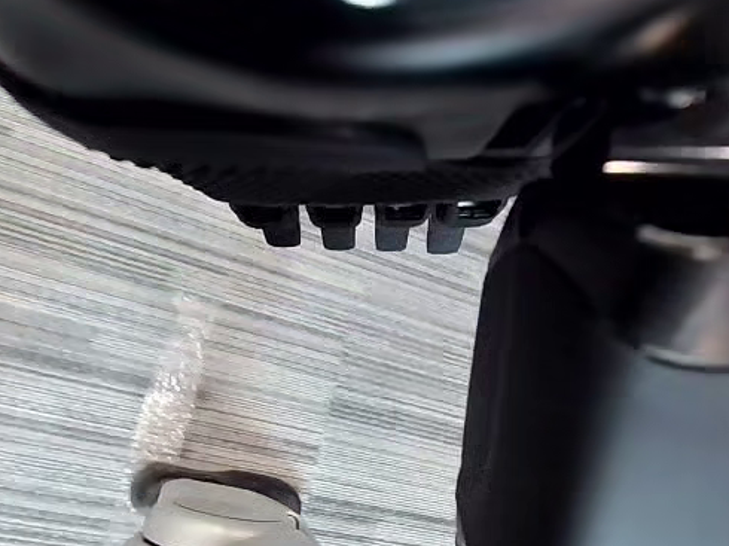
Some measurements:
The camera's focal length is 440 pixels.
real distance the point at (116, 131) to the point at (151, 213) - 53.1 cm
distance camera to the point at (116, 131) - 5.7 cm
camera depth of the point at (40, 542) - 43.9 cm
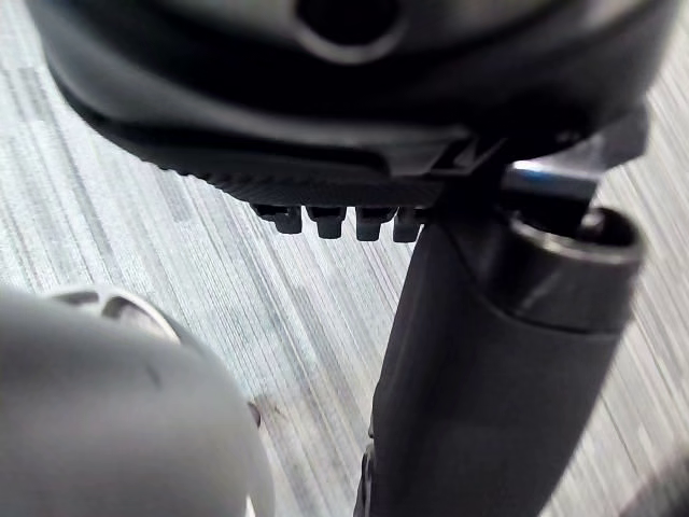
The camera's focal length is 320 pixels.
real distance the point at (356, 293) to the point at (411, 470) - 59.6 cm
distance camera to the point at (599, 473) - 76.8 cm
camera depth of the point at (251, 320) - 57.5 cm
